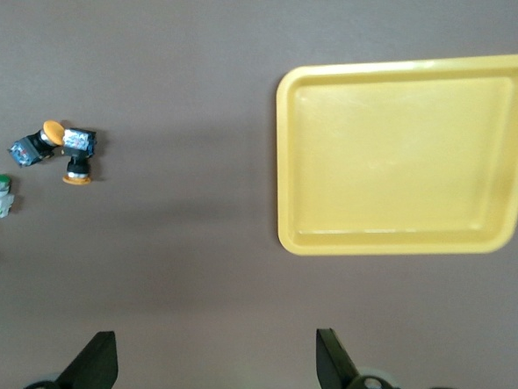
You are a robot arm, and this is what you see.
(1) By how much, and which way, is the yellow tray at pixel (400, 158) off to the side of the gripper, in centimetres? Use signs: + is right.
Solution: 24.2
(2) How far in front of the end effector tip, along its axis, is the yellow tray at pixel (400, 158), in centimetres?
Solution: 32.5
